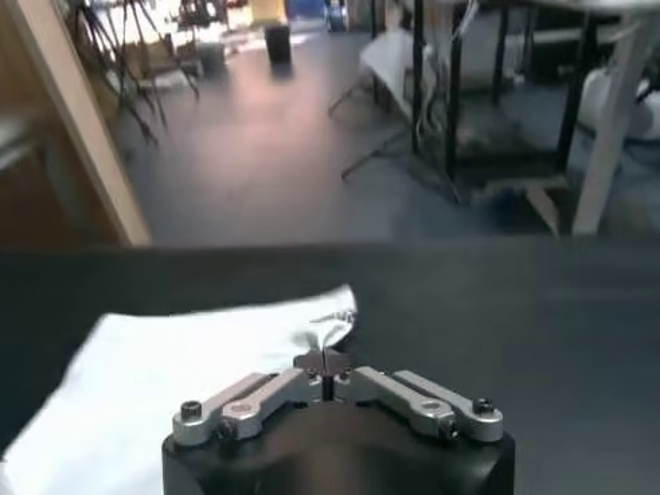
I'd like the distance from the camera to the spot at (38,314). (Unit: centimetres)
~32.1 cm.
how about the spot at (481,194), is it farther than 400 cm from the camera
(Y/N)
N.
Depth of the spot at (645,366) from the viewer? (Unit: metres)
~0.240 m.
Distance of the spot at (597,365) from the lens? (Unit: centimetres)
~24.3 cm.
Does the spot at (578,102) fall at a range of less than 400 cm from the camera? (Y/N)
Y.
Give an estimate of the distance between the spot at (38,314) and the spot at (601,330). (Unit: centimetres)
~38.3 cm.
